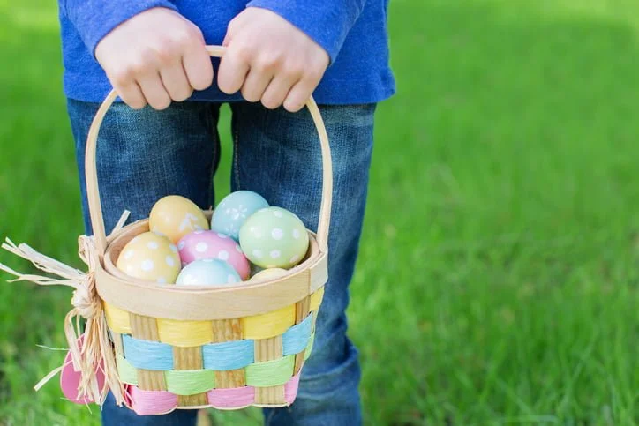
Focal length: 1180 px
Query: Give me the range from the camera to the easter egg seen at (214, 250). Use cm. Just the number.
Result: 89.1
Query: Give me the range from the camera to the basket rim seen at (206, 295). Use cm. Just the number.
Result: 79.3
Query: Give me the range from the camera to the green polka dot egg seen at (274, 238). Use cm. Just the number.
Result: 87.3
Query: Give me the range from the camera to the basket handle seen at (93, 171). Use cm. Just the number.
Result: 85.7
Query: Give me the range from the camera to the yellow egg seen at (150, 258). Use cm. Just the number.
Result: 84.6
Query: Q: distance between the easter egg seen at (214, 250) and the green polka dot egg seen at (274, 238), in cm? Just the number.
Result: 5.0
